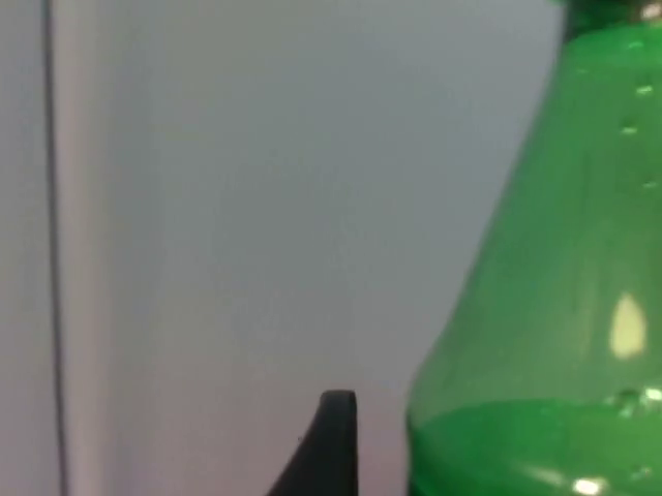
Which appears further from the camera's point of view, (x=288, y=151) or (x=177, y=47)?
(x=288, y=151)

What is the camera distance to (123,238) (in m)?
0.235

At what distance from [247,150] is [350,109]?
0.062 meters

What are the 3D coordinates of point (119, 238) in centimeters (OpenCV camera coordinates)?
(-7.9, -0.8, 23.4)

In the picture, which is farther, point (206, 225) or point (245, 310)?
point (245, 310)

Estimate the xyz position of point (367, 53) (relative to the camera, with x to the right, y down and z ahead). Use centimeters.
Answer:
(1.6, -9.9, 30.5)

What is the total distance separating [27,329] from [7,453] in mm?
43

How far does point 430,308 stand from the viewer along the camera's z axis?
1.071ft

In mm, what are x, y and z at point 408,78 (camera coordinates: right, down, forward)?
(36, -89, 313)

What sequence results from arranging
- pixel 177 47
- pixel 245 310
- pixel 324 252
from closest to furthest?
pixel 177 47, pixel 245 310, pixel 324 252

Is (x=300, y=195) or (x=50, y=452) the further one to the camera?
(x=300, y=195)

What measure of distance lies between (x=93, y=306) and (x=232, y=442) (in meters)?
0.094

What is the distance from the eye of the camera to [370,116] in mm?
310

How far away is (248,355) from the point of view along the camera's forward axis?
0.284 m

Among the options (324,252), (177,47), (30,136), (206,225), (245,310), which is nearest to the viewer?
(30,136)

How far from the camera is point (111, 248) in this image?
23.2 cm

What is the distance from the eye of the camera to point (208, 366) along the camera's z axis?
10.62 inches

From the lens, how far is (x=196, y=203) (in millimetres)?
254

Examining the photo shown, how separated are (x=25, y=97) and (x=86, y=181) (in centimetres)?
3.3

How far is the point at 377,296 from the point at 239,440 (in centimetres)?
10.0

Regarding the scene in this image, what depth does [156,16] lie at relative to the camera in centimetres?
23.0

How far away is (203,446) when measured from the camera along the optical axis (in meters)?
0.274

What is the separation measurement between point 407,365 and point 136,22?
20.5 cm
